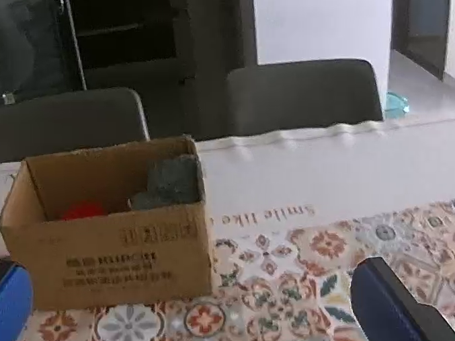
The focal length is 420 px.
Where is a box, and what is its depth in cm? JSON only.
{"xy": [125, 255], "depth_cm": 44.6}
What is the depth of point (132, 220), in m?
0.42
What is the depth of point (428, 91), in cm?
267.3
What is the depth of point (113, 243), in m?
0.44
